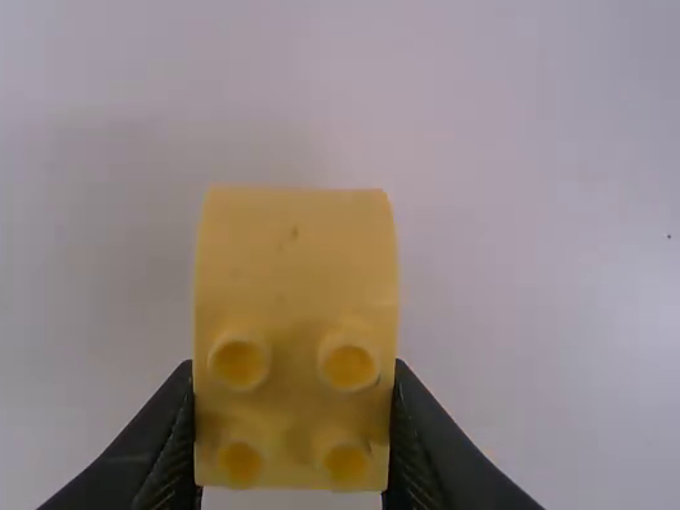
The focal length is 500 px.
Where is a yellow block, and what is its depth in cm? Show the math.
Location: (296, 267)
Opposite edges: (193, 337), (394, 341)
Span in the image = √((394 - 193)² + (341 - 337)²) = 201 px
Physical span ≈ 3.1 cm
Distance = focal length · physical span / span in the image = 500 · 3.1 / 201 = 7.7 cm
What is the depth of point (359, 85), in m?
0.14
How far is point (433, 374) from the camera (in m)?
0.15
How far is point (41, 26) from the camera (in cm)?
13.4
